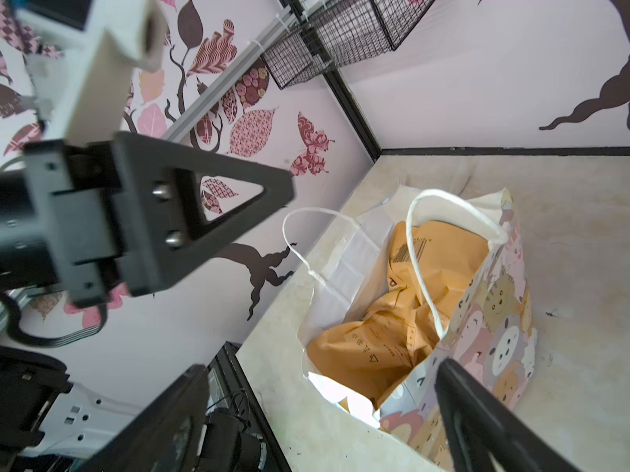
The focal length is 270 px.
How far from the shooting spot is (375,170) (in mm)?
820

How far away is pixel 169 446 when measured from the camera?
0.079 meters

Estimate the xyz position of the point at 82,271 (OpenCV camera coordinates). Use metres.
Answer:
(-0.094, 0.013, 0.110)

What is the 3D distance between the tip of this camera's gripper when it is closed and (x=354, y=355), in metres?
0.182

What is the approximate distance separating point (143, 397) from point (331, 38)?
973 millimetres

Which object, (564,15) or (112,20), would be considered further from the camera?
(564,15)

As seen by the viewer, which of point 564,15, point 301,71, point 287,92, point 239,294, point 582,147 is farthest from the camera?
point 239,294

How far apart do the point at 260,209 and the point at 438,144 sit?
2.352 ft

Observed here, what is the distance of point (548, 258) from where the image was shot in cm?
40.1

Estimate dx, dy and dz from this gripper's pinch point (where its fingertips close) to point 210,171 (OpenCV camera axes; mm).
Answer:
(-53, -76, 33)

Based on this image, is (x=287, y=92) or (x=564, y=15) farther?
(x=287, y=92)

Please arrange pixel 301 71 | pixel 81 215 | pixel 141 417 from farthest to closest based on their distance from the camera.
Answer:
pixel 301 71, pixel 81 215, pixel 141 417

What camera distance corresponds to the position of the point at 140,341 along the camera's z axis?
66.1cm

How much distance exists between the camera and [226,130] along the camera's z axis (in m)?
0.651

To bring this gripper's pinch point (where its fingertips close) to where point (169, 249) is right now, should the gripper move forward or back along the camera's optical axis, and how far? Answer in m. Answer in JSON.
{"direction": "forward", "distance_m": 0.027}

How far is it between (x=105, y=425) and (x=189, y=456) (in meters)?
0.359

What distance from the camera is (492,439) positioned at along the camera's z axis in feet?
0.220

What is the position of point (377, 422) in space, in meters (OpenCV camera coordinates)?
(0.043, 0.120, 0.187)

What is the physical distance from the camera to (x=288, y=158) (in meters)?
0.755

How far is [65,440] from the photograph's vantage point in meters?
0.307

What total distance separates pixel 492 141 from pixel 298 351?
63.6 cm

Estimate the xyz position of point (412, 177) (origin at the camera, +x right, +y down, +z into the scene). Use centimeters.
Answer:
(26.2, -14.9, 69.7)

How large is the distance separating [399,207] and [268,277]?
1.872 feet

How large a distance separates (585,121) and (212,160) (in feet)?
2.127

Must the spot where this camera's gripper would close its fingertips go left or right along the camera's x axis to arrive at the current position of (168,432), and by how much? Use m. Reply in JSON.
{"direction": "left", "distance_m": 0.041}

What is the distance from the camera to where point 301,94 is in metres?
0.731

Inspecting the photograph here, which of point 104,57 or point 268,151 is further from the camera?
point 268,151
